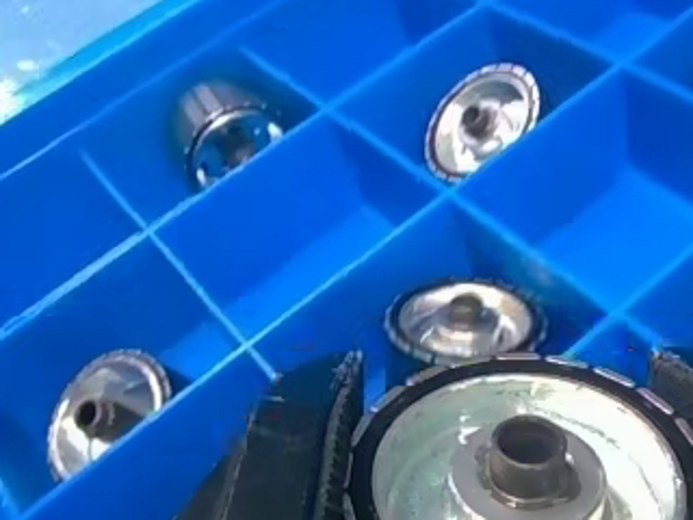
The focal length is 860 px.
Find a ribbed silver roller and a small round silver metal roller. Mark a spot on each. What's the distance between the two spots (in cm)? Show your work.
Ribbed silver roller: at (533, 514), depth ≈ 7.4 cm
Small round silver metal roller: at (120, 388), depth ≈ 18.6 cm
Offset across the image ≈ 7.3 cm
Depth offset = 18.6 − 7.4 = 11.2 cm
Distance = √(offset across the image² + depth offset²) = √(7.3² + 11.2²) = 13.4 cm
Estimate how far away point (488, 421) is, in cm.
8.8
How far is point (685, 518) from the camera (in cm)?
7.6
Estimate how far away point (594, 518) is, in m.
0.074
